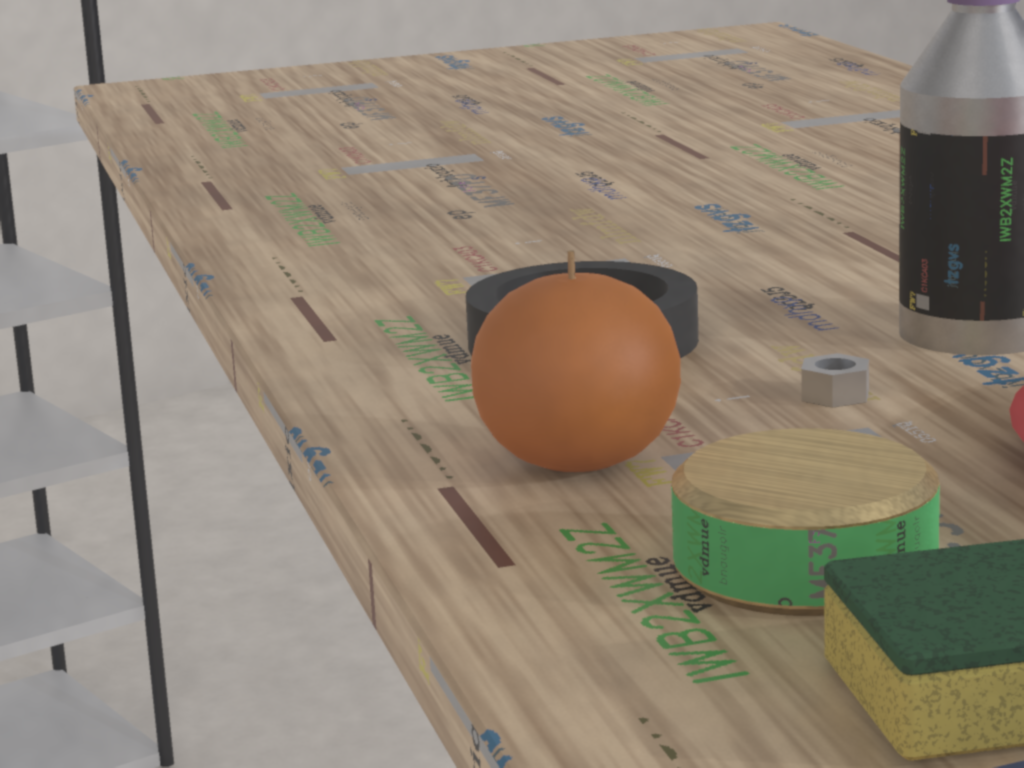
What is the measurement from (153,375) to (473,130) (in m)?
2.210

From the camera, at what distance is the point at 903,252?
958mm

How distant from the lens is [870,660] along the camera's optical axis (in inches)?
24.10

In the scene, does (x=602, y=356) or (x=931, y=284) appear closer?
(x=602, y=356)

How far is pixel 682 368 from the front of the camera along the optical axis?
94.4cm

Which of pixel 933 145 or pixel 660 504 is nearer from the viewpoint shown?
pixel 660 504

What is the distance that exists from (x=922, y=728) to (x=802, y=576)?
10.1cm

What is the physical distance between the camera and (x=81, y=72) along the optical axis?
341.4 centimetres

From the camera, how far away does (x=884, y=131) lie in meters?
1.399

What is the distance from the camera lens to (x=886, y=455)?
2.380 feet

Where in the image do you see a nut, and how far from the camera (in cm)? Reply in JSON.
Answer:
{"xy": [835, 380], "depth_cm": 88.2}

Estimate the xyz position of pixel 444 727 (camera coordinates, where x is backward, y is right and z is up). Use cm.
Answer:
(-67.4, -2.0, -10.3)

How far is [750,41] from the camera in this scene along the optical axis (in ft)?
5.768

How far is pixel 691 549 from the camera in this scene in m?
0.706

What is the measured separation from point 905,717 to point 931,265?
1.258 ft

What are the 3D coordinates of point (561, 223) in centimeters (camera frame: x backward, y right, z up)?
(-120.4, 2.7, 8.6)

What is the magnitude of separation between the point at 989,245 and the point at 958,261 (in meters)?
0.014

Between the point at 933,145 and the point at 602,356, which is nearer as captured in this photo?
the point at 602,356
